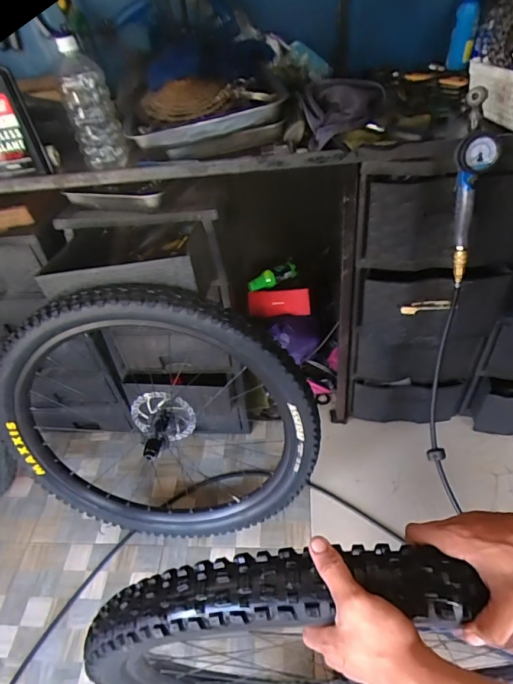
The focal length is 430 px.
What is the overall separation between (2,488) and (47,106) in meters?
0.99

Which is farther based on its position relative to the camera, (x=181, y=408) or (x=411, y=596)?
(x=181, y=408)

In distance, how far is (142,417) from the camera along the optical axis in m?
1.02

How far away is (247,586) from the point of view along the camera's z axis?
1.353ft

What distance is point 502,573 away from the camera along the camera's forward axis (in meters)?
0.38

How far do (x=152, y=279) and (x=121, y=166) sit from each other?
23.7 cm

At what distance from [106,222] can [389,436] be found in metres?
0.97

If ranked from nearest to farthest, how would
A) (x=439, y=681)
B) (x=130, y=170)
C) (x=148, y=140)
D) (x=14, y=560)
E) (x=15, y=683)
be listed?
(x=439, y=681)
(x=148, y=140)
(x=130, y=170)
(x=15, y=683)
(x=14, y=560)

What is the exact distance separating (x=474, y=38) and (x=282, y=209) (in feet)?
1.82

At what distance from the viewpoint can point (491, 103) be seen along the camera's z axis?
0.73 meters

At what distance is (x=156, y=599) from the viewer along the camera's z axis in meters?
0.46

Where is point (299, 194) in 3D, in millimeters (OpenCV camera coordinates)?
(115, -390, 1133)

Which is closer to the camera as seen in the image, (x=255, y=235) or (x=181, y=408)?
(x=181, y=408)

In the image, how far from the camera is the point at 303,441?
928 mm

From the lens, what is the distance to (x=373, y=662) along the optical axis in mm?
346

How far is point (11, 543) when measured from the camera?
120.4 cm

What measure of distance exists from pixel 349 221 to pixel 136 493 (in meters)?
0.94

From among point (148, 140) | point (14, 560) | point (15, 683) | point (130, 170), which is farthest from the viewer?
point (14, 560)

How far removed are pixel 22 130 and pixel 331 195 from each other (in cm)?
72.5

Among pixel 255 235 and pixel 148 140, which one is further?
pixel 255 235

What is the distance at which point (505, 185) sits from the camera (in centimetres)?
76.0

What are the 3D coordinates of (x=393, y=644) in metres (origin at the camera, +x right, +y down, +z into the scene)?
(0.110, 0.243, 0.344)

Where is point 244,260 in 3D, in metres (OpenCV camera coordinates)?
(-0.040, -0.268, 1.415)
